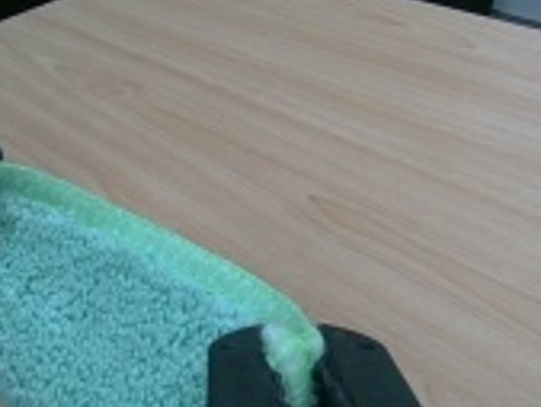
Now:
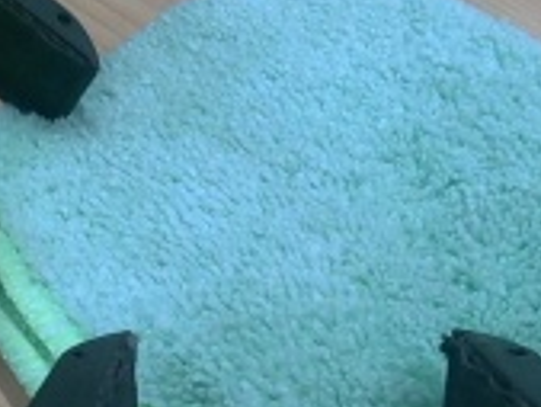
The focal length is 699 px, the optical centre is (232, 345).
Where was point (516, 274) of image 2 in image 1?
out of view
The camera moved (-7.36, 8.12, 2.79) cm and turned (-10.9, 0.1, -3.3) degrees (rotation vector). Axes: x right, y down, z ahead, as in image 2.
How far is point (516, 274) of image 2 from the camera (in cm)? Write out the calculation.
Same point in image 1: out of view, so can't triangulate
Estimated depth ~ 10.4 cm
